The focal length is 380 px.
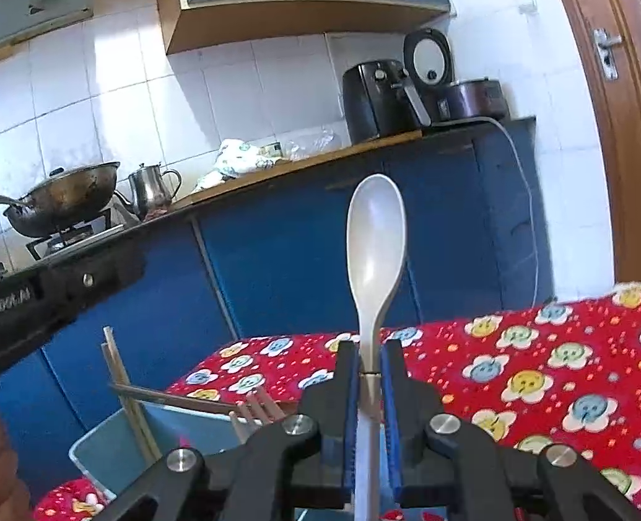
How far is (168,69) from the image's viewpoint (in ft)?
3.528

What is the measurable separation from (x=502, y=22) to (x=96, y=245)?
150.1cm

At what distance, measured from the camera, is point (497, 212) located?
44.78 inches

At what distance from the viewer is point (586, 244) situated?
1196 mm

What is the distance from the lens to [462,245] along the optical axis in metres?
1.064

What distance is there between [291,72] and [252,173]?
776mm

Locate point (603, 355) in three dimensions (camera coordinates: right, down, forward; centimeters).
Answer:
(22.4, 7.9, 23.6)

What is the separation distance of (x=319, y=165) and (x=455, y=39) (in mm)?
1060

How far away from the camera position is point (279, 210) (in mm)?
768

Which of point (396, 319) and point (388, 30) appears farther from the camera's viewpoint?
point (388, 30)

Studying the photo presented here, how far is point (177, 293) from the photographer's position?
680 mm

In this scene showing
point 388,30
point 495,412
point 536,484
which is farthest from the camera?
point 388,30

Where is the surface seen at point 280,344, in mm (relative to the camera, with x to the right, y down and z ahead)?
(-51, 104, 464)

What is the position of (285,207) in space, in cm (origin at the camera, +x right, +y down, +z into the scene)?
(-7.3, -10.7, 77.4)

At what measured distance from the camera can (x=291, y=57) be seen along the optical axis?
1276 millimetres

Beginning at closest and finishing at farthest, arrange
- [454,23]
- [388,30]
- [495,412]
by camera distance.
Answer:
[495,412] → [454,23] → [388,30]

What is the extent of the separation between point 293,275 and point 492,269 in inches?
27.91

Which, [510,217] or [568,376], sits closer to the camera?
[568,376]

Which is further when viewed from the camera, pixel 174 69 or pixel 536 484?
pixel 174 69

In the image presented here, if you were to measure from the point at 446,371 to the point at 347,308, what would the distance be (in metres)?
0.566

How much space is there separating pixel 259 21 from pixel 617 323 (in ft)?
4.059

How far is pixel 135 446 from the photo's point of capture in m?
0.182

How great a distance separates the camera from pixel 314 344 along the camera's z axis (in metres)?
0.437
